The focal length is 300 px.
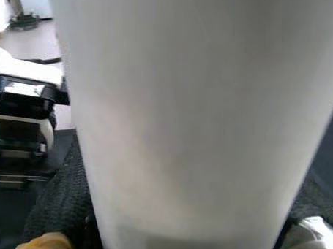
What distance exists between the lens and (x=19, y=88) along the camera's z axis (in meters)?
0.217

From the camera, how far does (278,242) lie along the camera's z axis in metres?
0.067

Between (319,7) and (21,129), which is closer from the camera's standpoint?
(319,7)

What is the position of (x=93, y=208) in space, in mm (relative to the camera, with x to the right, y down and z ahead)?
(-16, 18, 62)

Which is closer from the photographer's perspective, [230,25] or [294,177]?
[230,25]

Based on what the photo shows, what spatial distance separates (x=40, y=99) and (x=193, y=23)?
8.10 inches

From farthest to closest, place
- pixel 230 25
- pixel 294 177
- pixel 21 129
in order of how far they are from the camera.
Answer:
1. pixel 21 129
2. pixel 294 177
3. pixel 230 25

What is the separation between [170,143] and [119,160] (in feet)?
0.038

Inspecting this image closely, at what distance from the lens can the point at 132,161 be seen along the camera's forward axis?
0.053 m

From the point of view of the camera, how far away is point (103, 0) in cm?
3.9

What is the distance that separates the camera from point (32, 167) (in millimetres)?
251

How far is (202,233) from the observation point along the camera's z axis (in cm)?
6.0

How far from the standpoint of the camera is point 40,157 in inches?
9.87

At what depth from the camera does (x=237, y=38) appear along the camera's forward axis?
0.128ft

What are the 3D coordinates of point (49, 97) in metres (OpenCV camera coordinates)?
(-0.090, -0.021, 0.222)

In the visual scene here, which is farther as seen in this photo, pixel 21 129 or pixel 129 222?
pixel 21 129

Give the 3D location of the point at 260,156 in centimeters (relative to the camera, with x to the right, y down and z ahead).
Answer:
(1.6, 0.5, 5.1)

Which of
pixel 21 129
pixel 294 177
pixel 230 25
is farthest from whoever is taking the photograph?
pixel 21 129

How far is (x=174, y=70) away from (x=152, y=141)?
0.013m

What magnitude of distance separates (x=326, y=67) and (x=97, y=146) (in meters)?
0.040

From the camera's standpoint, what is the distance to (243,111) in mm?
45

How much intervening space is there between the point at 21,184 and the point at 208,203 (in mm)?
245

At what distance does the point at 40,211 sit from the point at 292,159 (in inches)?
2.00
